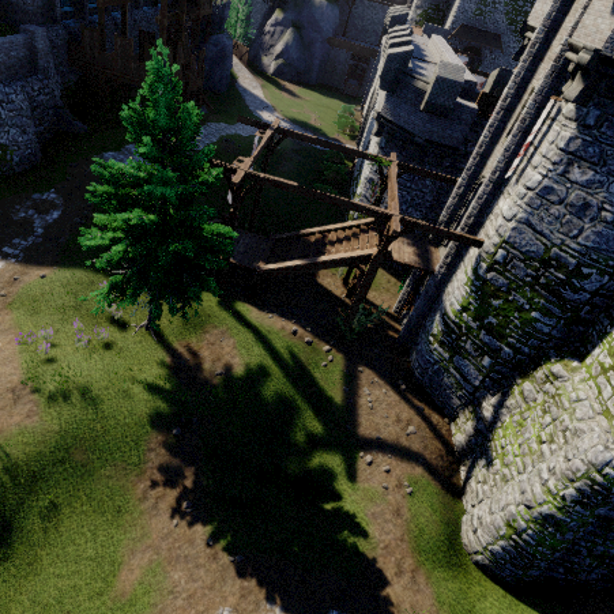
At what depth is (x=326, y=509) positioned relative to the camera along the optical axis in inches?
607

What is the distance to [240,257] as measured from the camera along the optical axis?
21.2m

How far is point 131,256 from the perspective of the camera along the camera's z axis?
45.2 ft

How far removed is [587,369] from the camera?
48.5ft

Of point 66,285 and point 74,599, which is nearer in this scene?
point 74,599

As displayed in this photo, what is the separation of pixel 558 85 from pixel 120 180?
14411mm

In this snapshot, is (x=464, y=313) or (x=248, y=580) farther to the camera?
(x=464, y=313)

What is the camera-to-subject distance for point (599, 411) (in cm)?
1374

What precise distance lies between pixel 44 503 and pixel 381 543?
34.7 ft

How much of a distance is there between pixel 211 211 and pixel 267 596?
37.7ft

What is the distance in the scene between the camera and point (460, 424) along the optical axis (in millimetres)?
18921

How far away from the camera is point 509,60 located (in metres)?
49.5

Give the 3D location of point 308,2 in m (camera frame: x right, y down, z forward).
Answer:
(0.06, -40.56, 55.50)

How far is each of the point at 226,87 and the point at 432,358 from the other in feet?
137

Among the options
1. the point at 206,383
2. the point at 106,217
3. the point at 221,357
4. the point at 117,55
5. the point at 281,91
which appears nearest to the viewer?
the point at 106,217

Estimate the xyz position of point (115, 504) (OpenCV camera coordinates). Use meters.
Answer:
(-6.10, 6.17, 13.75)

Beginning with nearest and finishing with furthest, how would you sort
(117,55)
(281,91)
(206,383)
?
(206,383) < (117,55) < (281,91)

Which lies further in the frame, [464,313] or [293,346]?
[293,346]

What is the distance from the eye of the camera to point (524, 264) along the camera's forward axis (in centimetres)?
1542

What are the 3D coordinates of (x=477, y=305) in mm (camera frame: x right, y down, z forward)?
(6463, -128, 17233)

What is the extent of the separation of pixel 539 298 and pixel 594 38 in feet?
25.6

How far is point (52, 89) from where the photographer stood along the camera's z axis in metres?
24.1

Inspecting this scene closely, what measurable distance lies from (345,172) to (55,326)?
2814 centimetres
